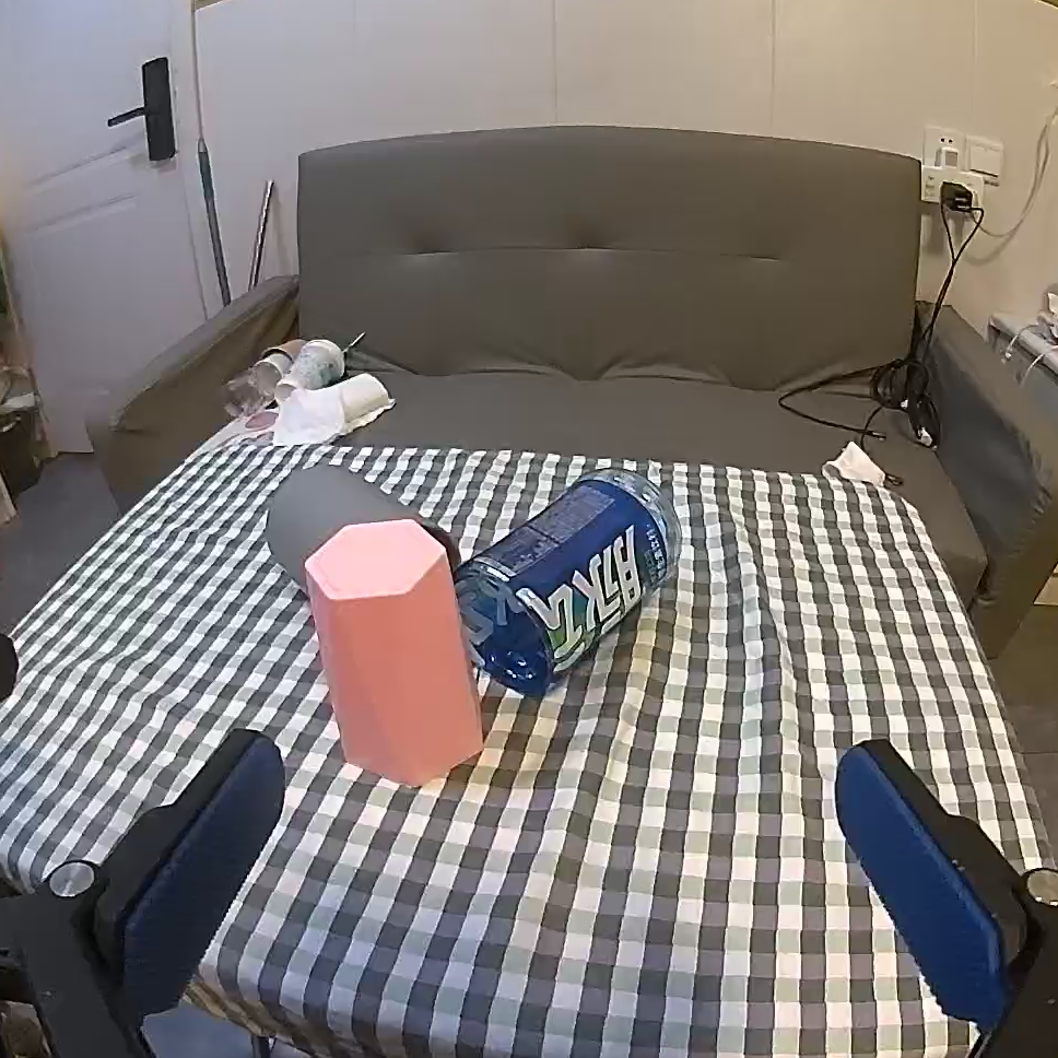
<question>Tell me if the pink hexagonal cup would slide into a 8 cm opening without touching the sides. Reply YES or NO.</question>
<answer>YES</answer>
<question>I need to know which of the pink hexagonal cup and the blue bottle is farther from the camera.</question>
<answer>the blue bottle</answer>
